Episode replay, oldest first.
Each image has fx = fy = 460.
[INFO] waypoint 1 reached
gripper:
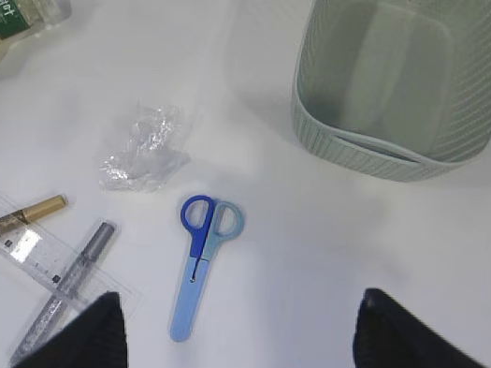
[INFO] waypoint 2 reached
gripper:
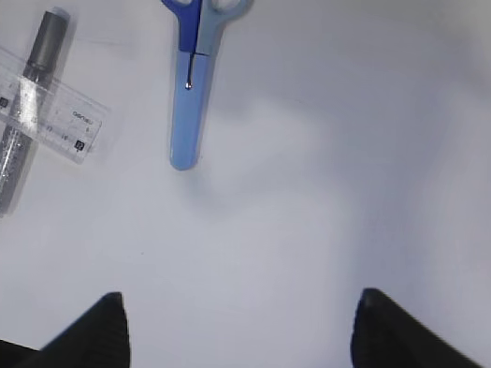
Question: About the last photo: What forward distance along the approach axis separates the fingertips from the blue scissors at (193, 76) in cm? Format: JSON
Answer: {"answer_cm": 17.9}

